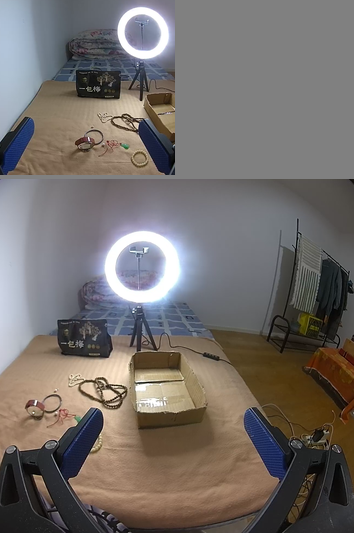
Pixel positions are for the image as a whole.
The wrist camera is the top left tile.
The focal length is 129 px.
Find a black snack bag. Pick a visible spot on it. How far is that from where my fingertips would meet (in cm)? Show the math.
Where the fingertips would meet: pixel (84, 116), depth ~ 13.1 cm
Black snack bag: pixel (98, 86), depth ~ 66.9 cm
Forward = object depth - fingertip depth = 66.9 - 13.1 = 53.8 cm
Right of the fingertips ~ 6.9 cm
Down from the fingertips ~ -1.4 cm
Distance = sqrt(forward**2 + right**2 + down**2) = sqrt(53.8**2 + 6.9**2 + (-1.4)**2) = 54.3 cm
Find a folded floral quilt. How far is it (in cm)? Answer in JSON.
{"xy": [95, 45], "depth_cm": 135.0}
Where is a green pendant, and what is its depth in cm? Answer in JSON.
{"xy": [124, 146], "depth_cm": 38.7}
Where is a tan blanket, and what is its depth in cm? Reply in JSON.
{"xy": [63, 170], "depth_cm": 31.9}
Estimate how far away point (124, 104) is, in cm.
61.2
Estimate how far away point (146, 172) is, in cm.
28.0
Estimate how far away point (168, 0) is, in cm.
134.0
